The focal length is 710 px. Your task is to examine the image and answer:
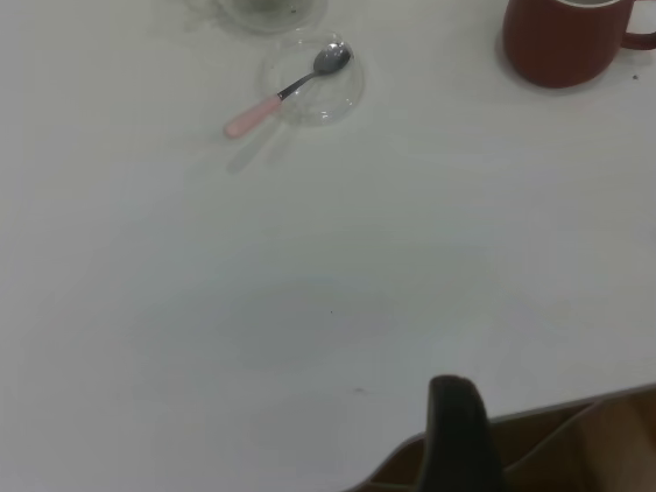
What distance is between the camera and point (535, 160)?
0.552 metres

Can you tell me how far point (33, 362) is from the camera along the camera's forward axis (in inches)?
19.49

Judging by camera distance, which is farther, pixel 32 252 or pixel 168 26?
pixel 168 26

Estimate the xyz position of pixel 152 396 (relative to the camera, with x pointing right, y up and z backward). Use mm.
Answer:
(-118, -102, -481)

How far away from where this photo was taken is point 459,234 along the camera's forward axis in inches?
20.73

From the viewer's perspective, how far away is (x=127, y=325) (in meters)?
0.504

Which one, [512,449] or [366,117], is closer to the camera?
[366,117]

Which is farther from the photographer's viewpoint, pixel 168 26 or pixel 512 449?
pixel 512 449

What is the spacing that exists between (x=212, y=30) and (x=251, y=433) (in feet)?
1.138

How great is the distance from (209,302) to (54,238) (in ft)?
0.424

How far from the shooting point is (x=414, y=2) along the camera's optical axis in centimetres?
62.8

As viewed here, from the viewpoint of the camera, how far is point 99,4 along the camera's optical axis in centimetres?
63.9

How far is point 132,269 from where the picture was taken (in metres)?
0.523

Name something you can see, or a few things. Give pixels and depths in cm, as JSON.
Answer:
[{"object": "pink spoon", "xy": [277, 98], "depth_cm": 58.4}, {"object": "red cup", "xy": [566, 34], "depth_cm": 52.3}]

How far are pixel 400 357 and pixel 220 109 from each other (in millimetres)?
252

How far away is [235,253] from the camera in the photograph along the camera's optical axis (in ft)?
1.727

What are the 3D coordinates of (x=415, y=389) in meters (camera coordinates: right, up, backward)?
(0.059, -0.097, -0.477)

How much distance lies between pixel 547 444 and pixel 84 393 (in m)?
1.057
